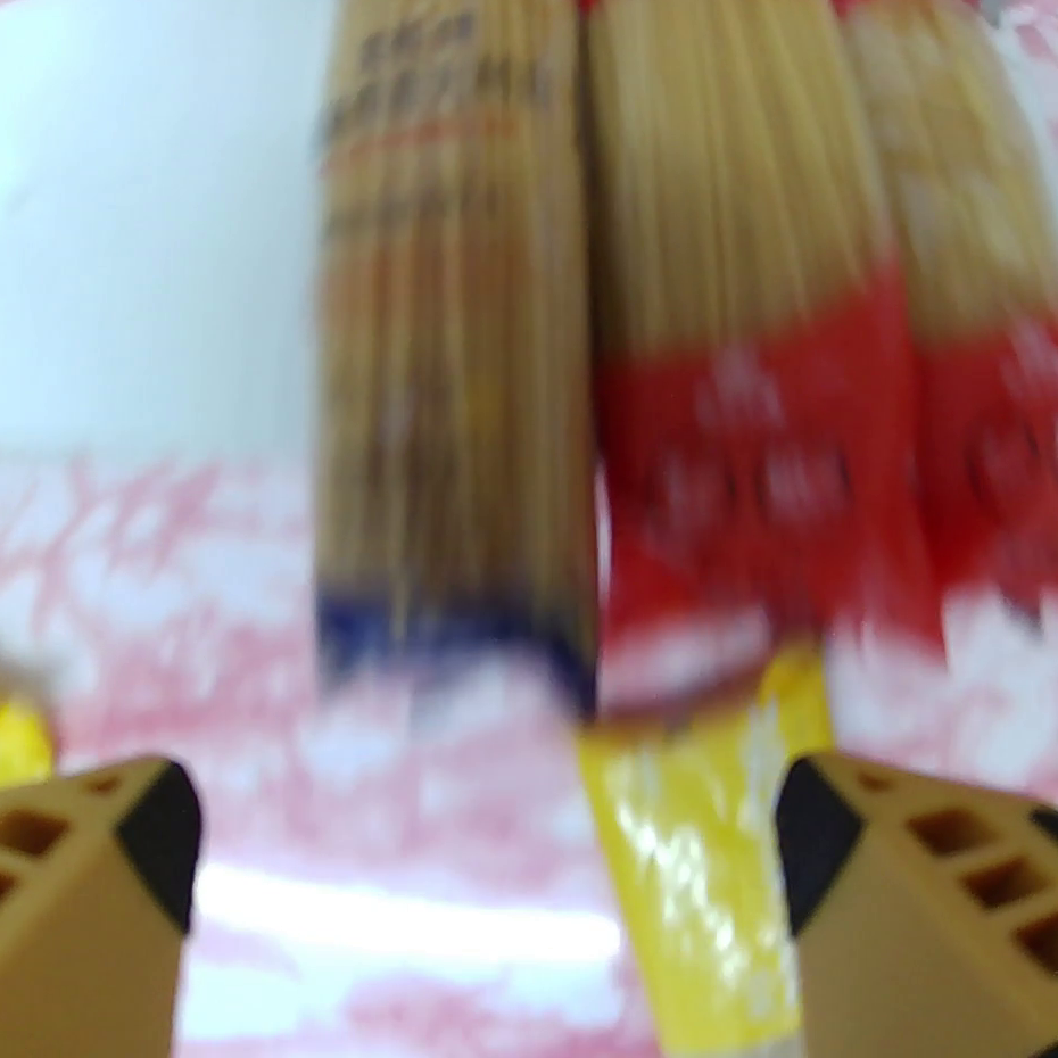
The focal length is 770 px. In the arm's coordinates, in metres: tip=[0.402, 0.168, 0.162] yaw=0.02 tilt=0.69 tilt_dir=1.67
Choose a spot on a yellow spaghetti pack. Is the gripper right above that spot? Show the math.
Yellow spaghetti pack: at (678, 801)
Spot straight below the gripper: (529, 687)
Error right in the picture ≈ 0.048 m
Error up in the picture ≈ -0.038 m
Picture right, in the arm's axes = (cos(yaw), sin(yaw)) = (cos(0.02), sin(0.02)) = (1.000, 0.020)
Picture up, in the arm's axes = (-sin(yaw), cos(yaw)) = (-0.020, 1.000)
Move = error right × picture right + error up × picture up = 0.048 × (1.000, 0.020) + (-0.038) × (-0.020, 1.000) = (0.049, -0.037) m
Goal = tip + move = (0.402, 0.168) + (0.049, -0.037) = (0.451, 0.131) m
Length of the move = √(0.049² + (-0.037)²) = 0.061 m
Lined up (within 0.02 m)? 0.061 ≥ 0.02, so no
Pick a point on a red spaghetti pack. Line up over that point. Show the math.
Red spaghetti pack: at (1013, 401)
Spot straight below the gripper: (529, 687)
Error right in the picture ≈ 0.116 m
Error up in the picture ≈ 0.067 m
Picture right, in the arm's axes = (cos(yaw), sin(yaw)) = (cos(0.02), sin(0.02)) = (1.000, 0.020)
Picture up, in the arm's axes = (-sin(yaw), cos(yaw)) = (-0.020, 1.000)
Move = error right × picture right + error up × picture up = 0.116 × (1.000, 0.020) + 0.067 × (-0.020, 1.000) = (0.115, 0.069) m
Goal = tip + move = (0.402, 0.168) + (0.115, 0.069) = (0.517, 0.237) m
Length of the move = √(0.115² + 0.069²) = 0.134 m
Already lined up (within 0.02 m)? 0.134 ≥ 0.02, so no
